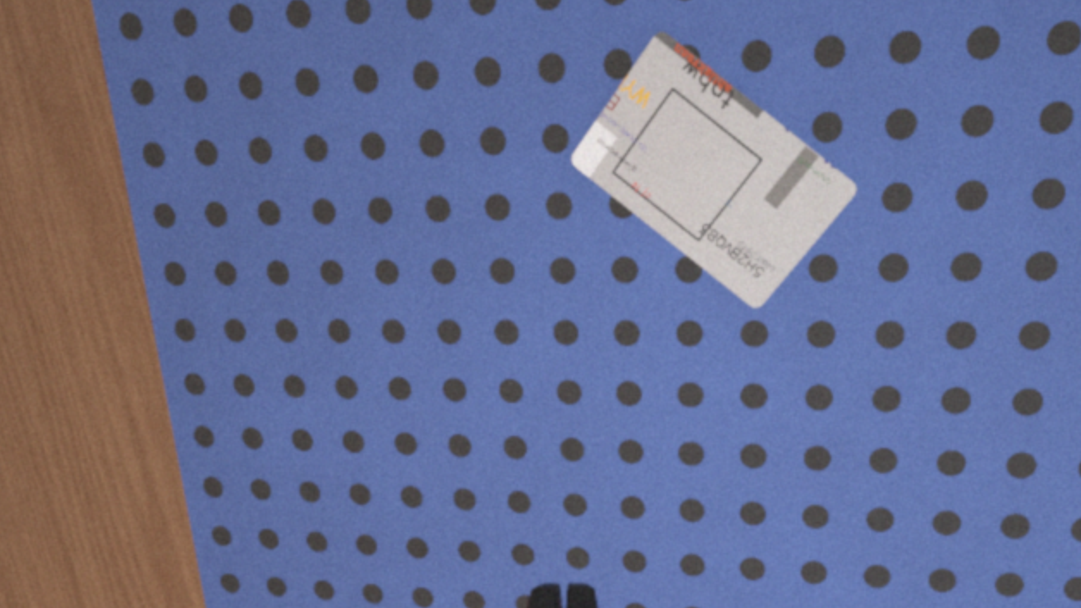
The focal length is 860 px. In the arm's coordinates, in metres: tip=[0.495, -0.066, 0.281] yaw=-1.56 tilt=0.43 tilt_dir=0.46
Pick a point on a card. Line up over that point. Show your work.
Card: at (711, 171)
Where the gripper would land: (699, 335)
Error right in the image ≈ 0.004 m
Error up in the image ≈ 0.059 m
Image right, in the arm's axes = (cos(yaw), sin(yaw)) = (cos(-1.56), sin(-1.56)) = (0.011, -1.000)
Image up, in the arm's axes = (-sin(yaw), cos(yaw)) = (1.000, 0.011)
Move = error right · image right + error up · image up = 0.004 · (0.011, -1.000) + 0.059 · (1.000, 0.011) = (0.059, -0.003) m
New position = tip + move = (0.495, -0.066) + (0.059, -0.003) = (0.554, -0.069) m
Length of the move = √(0.059² + (-0.003)²) = 0.059 m
Already lined up (within 0.02 m)? 0.059 ≥ 0.02, so no
